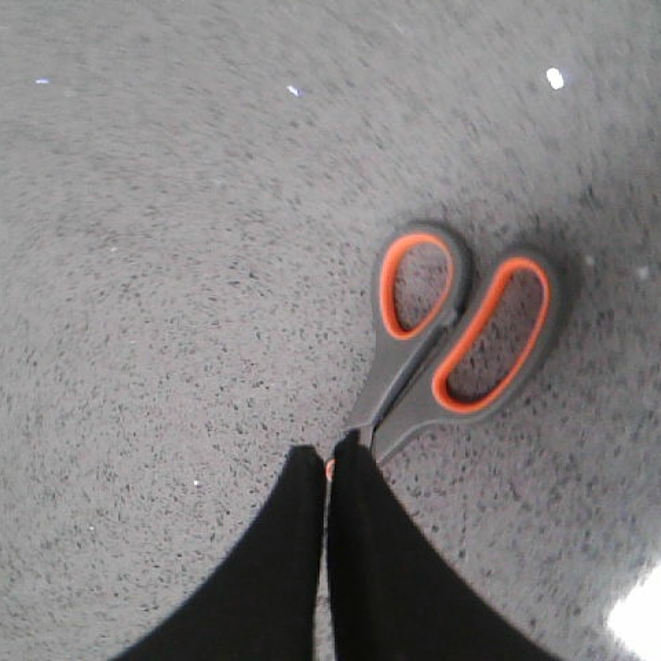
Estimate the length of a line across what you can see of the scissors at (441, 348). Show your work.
Physical size ≈ 6.7 cm
Edge pixels: (376, 337), (539, 366)
Size in pixels = √((539 - 376)² + (366 - 337)²) = 166 px
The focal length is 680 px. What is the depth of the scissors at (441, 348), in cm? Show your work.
Depth = focal length · physical size / size in pixels = 680 · 6.7 / 166 = 27.4 cm
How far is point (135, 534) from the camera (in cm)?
34.3
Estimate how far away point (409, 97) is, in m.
0.28
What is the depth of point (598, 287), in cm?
24.5
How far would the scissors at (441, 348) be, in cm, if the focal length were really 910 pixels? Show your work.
Depth = focal length · physical size / size in pixels = 910 · 6.7 / 166 = 36.7 cm
